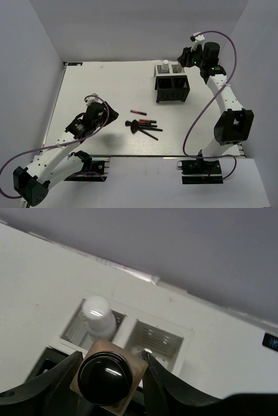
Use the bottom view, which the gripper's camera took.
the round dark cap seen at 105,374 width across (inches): 1.1
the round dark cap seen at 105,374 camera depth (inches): 4.3
